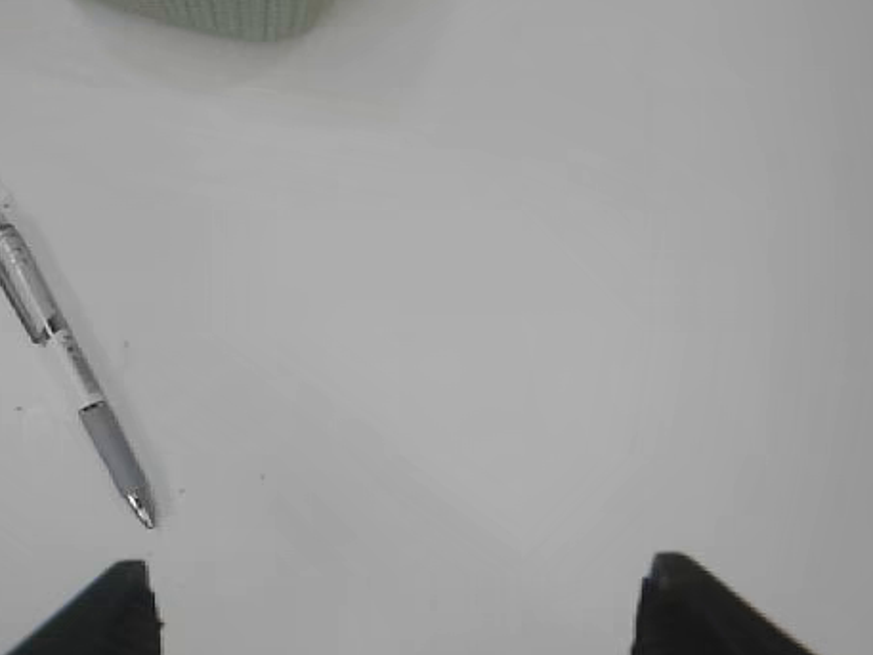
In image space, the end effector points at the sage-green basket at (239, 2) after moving up.
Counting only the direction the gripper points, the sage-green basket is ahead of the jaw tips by 12.0 inches.
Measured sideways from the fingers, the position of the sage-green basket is 2.2 inches to the left.
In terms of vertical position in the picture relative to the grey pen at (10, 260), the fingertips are further down.
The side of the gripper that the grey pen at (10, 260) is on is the left.
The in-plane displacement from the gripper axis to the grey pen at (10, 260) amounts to 6.0 inches to the left and 1.6 inches down.
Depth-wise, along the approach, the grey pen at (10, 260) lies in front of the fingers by 11.0 inches.
